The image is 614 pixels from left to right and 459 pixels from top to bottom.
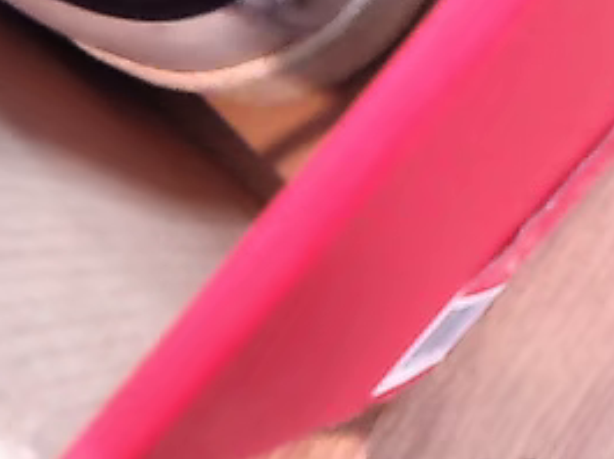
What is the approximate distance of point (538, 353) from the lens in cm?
19.5

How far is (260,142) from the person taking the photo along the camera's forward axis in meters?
0.21

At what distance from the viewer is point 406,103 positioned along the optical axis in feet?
0.22

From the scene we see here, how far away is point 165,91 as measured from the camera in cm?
21.4

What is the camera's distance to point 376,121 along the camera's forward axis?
0.07 metres

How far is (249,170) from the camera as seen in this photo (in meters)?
0.21
